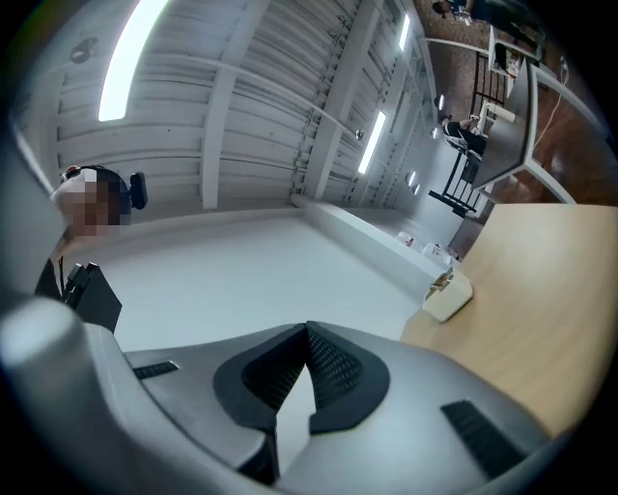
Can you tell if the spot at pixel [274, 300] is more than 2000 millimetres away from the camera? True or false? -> False
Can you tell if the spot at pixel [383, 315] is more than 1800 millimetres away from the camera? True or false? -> False
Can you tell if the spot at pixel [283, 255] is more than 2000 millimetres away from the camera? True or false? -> False
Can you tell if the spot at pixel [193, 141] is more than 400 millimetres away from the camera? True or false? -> True
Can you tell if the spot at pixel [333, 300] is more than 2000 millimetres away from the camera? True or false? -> False
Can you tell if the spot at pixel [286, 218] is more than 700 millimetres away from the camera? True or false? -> True
